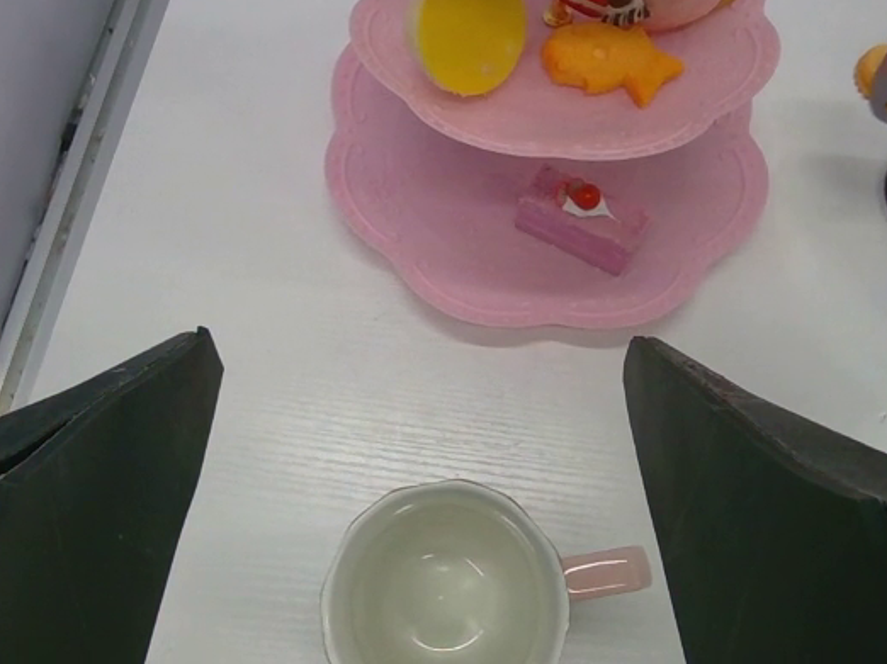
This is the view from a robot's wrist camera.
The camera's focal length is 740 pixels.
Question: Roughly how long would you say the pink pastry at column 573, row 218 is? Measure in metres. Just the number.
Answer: 0.067

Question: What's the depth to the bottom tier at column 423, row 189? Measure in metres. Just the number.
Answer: 0.436

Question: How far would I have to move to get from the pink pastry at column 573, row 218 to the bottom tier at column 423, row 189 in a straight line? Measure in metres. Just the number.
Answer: 0.094

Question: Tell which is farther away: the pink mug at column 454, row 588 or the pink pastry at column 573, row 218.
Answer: pink pastry

